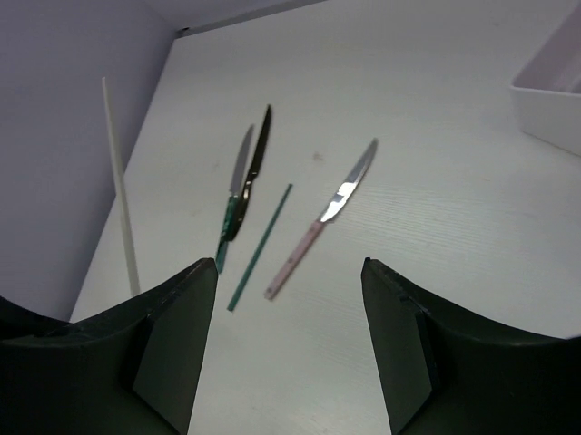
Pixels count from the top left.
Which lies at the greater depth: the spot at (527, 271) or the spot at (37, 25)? As for the spot at (527, 271) and the spot at (37, 25), the farther away is the spot at (37, 25).
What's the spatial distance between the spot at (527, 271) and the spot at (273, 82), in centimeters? The direct distance between the spot at (527, 271) and the spot at (273, 82) works out to 42.7cm.
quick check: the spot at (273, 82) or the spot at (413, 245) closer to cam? Depth-wise, of the spot at (273, 82) and the spot at (413, 245), the nearer is the spot at (413, 245).
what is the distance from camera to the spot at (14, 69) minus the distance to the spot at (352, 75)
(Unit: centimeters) Relative to the spot at (352, 75), the spot at (14, 69) is further back by 14.8cm.
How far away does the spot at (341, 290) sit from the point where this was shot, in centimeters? The camera's distance to the spot at (341, 290) comes out to 39.3cm.
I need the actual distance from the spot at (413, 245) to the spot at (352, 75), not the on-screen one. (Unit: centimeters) Measured point to point, the spot at (413, 245) and the spot at (352, 75) are 24.6cm apart.
